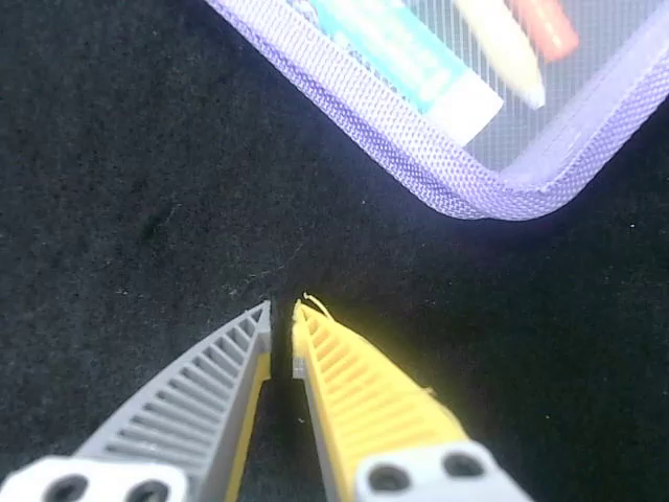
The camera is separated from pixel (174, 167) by 13.9 cm.
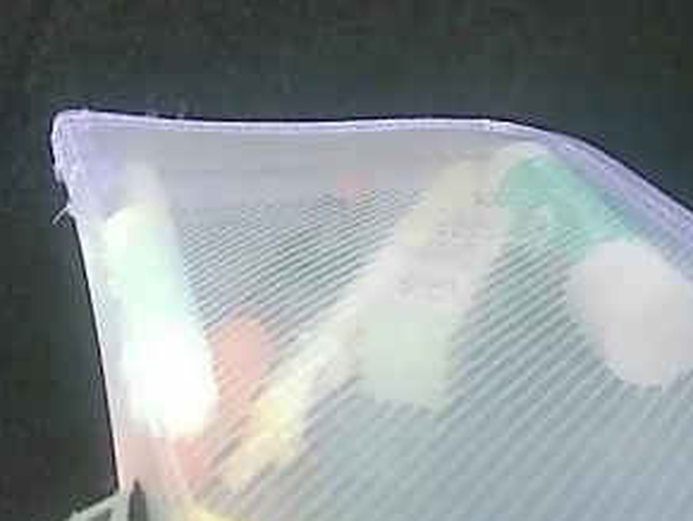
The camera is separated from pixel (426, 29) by 27.7 cm.
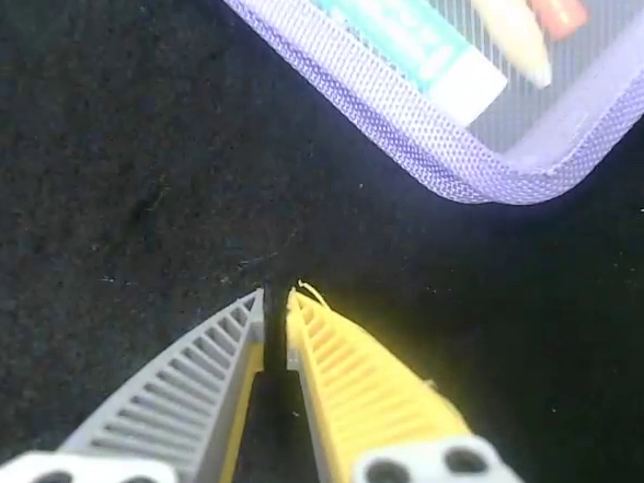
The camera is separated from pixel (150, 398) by 9.1 cm.
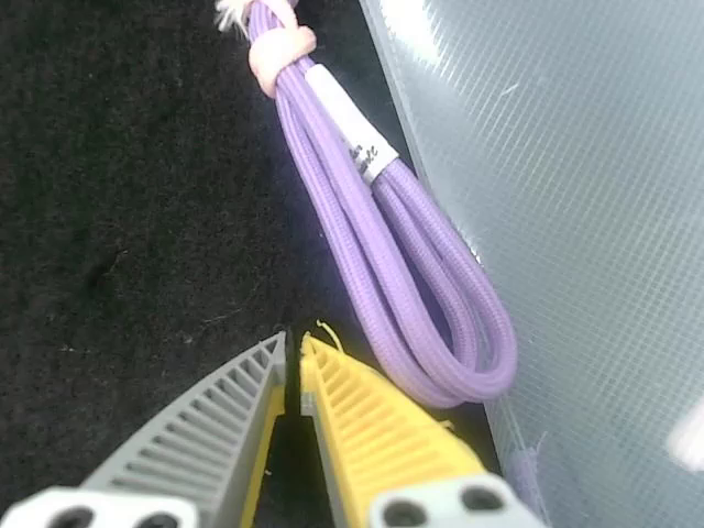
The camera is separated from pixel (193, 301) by 13.4 cm.
